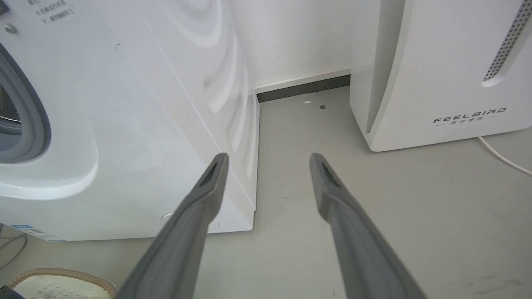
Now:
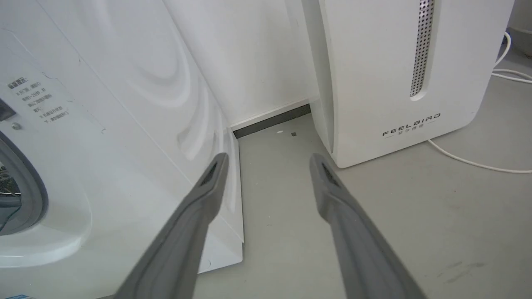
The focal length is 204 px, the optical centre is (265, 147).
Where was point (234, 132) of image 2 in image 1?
[258, 95]
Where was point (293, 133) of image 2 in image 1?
[322, 106]
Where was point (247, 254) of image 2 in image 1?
[257, 223]
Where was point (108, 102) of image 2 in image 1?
[128, 11]
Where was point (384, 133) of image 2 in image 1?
[435, 120]
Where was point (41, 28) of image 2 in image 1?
out of view
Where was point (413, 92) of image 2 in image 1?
[486, 76]
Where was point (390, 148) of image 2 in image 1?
[435, 139]
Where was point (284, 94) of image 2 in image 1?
[321, 60]
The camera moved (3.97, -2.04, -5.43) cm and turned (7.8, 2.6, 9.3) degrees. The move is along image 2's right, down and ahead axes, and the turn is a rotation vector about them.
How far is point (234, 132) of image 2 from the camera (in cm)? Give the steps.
Same point in image 1: (258, 95)
Lens distortion: small
With the camera's turn undone = (258, 95) rotated by (-7.8, -2.6, -9.3) degrees = (243, 126)
Shift in x = 243 - 234 = 9 px, too small to triangulate
Depth by eye: about 87.6 cm
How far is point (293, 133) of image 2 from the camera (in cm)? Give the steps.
Same point in image 1: (322, 106)
Lens distortion: small
With the camera's turn undone = (322, 106) rotated by (-7.8, -2.6, -9.3) degrees = (306, 127)
Shift in x = 306 - 293 = 13 px
Pixels from centre = 306 - 265 = 41 px
Depth = (focal length * move right - pixels from centre * move ahead) / shift = (204 * 3.97 - 41 * (-5.43)) / 13 = (809.88 - (-222.63)) / 13 = 1032.51 / 13 = 79.4 cm
